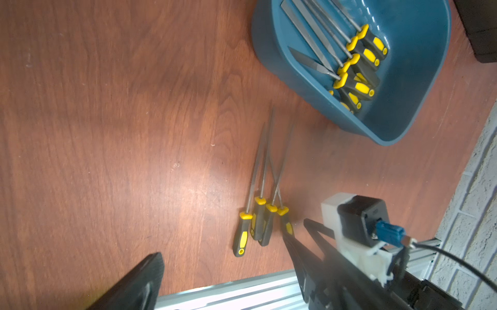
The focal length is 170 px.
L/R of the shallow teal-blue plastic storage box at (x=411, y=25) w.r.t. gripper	Right.
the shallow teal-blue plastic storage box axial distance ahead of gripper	0.21 m.
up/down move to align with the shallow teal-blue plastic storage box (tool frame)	0.13 m up.
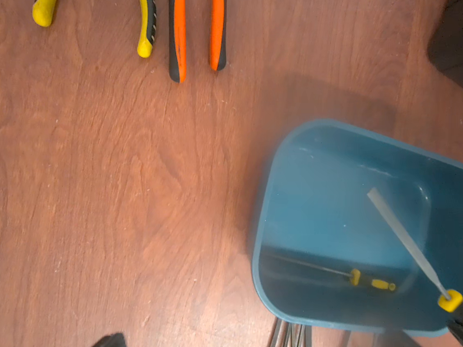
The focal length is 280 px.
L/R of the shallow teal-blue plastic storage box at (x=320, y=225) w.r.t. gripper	Right.
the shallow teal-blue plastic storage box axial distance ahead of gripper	0.19 m.
